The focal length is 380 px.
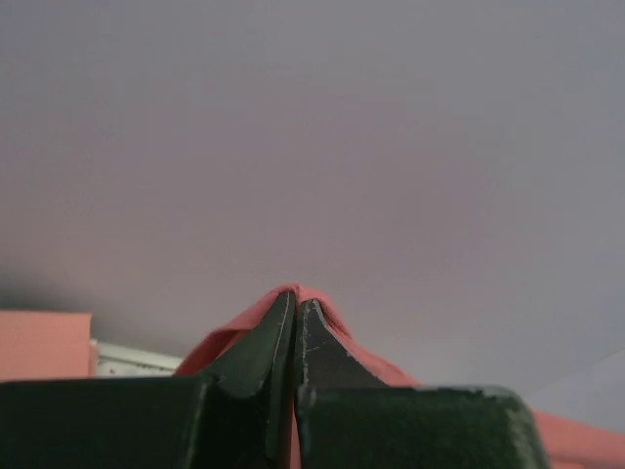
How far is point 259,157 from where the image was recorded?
0.369 m

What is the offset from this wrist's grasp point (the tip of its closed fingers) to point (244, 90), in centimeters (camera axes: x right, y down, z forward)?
(-5.5, -14.9, 17.3)

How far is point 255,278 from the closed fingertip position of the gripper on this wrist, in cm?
36.3

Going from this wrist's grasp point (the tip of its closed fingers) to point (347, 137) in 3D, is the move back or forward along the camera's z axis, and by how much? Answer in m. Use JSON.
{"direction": "forward", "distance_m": 0.212}

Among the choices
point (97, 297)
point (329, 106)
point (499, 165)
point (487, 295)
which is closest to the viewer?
point (329, 106)

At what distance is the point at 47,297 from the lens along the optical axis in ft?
1.658

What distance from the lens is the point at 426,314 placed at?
1.946 feet

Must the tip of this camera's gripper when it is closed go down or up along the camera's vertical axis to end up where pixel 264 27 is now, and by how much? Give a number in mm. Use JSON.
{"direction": "up", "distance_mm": 184}

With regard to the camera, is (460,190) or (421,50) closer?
(421,50)

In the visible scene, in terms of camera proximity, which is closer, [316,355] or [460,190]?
[316,355]

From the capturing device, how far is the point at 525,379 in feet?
2.674

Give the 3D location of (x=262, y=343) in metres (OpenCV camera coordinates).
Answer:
(-0.014, 0.026, 0.092)

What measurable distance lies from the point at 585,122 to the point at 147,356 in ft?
2.139

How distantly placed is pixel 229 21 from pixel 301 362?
0.284 meters

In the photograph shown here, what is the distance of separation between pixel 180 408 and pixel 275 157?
352 mm

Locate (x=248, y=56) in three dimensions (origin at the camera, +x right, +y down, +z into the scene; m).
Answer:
(-0.056, -0.145, 0.302)

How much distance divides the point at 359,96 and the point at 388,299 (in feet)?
1.038

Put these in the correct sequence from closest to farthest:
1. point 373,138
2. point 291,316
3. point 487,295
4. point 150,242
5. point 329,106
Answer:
point 291,316
point 329,106
point 373,138
point 150,242
point 487,295

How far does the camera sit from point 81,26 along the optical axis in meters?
0.279

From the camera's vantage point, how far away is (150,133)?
0.342 metres

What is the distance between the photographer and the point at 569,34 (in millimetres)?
312

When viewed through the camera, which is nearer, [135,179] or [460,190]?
[135,179]

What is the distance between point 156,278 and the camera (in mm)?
490

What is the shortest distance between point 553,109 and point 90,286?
57.2 centimetres

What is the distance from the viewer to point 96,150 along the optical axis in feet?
1.153

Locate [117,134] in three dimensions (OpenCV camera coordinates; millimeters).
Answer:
(-182, -93, 341)

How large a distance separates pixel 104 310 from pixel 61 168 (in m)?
0.245
